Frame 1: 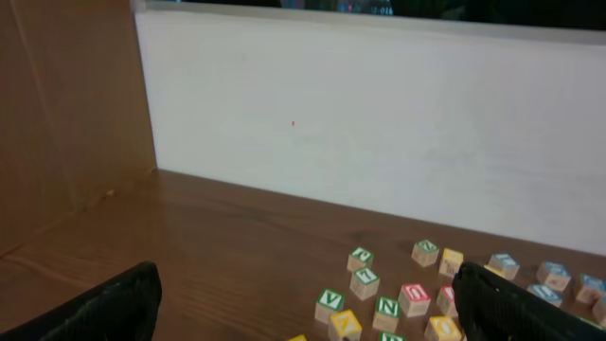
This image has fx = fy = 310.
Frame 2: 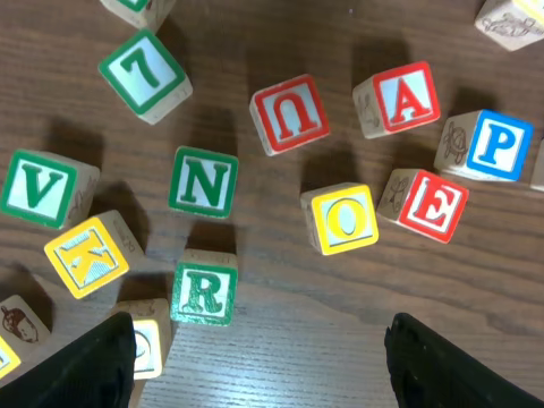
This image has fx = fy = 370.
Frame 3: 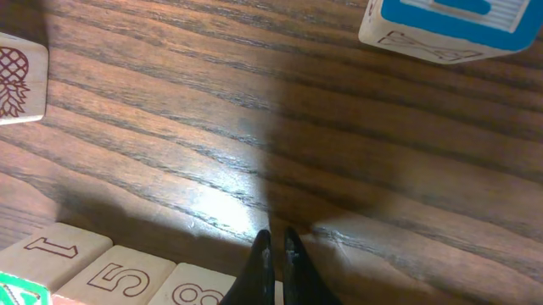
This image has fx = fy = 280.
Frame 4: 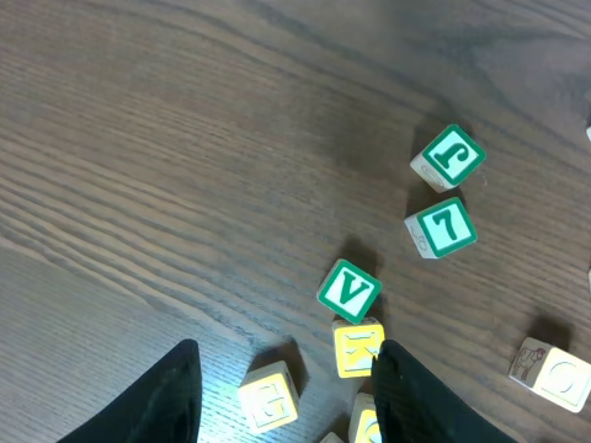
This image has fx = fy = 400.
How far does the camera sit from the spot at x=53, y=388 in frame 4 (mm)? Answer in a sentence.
Seen from the camera, the spot at x=53, y=388 in frame 4 lies at a depth of 279 mm.
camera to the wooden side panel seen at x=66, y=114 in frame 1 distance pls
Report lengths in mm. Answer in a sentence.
The camera's distance to the wooden side panel seen at x=66, y=114 in frame 1 comes out to 532 mm.
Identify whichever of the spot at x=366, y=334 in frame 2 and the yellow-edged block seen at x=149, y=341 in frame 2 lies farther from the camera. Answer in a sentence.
For the spot at x=366, y=334 in frame 2 versus the yellow-edged block seen at x=149, y=341 in frame 2, the deeper object is the spot at x=366, y=334 in frame 2.
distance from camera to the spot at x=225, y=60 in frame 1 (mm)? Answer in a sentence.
The spot at x=225, y=60 in frame 1 lies at roughly 621 mm from the camera.
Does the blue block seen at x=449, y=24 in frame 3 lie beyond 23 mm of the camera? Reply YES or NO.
YES
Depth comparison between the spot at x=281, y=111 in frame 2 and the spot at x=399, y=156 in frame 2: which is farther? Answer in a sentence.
Given the spot at x=281, y=111 in frame 2 and the spot at x=399, y=156 in frame 2, the farther one from the lens is the spot at x=399, y=156 in frame 2.
